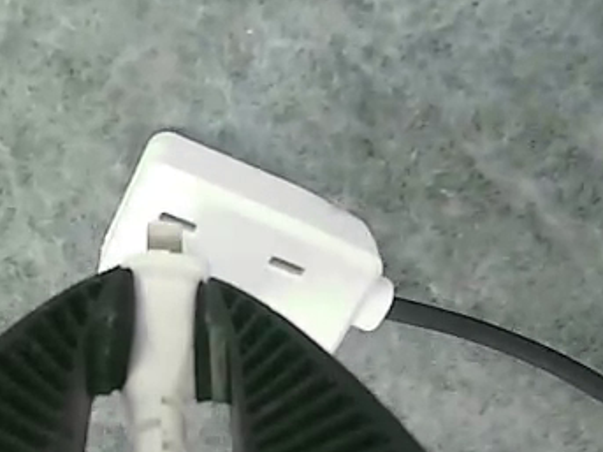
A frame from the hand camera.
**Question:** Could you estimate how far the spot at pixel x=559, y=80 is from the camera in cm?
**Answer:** 16.0

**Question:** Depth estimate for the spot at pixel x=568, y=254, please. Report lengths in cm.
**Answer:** 17.6

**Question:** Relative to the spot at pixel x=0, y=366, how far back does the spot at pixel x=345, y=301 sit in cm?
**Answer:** 5.4

